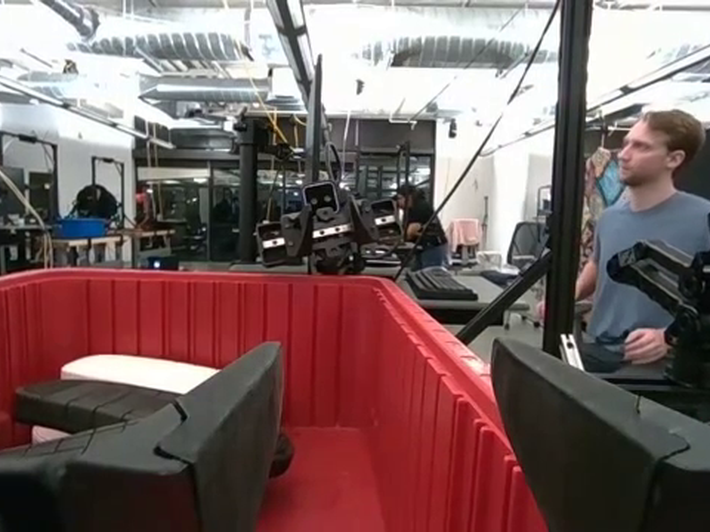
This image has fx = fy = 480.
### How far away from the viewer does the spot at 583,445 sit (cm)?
7.3 cm.

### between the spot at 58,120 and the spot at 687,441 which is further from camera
The spot at 58,120.

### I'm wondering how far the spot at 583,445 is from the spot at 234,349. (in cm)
57.2 cm.

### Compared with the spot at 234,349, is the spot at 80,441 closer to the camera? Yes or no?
Yes.

